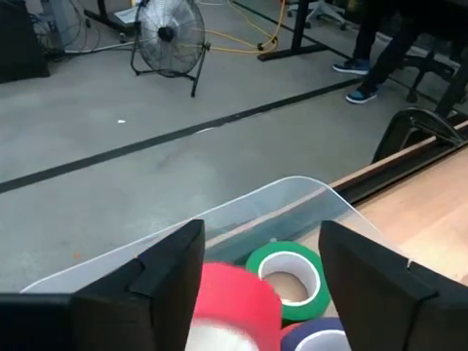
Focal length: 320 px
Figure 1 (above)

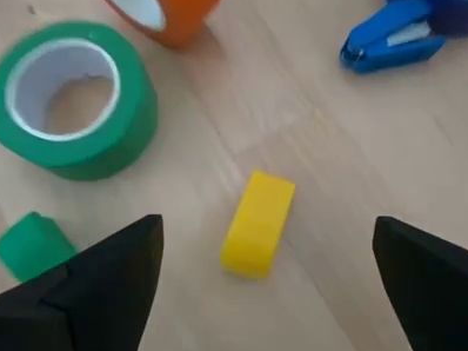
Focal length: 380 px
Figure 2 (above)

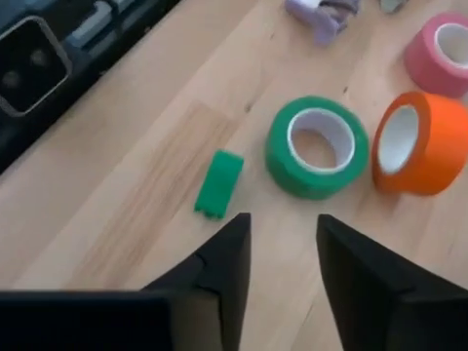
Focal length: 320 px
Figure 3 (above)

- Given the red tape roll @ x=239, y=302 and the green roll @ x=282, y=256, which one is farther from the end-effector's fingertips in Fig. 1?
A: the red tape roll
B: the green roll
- B: the green roll
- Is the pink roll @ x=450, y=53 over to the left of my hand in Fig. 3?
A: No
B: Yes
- A: No
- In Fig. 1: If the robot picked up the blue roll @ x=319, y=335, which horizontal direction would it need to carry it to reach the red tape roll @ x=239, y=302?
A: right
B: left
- B: left
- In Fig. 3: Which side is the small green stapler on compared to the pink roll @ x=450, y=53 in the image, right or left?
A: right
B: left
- B: left
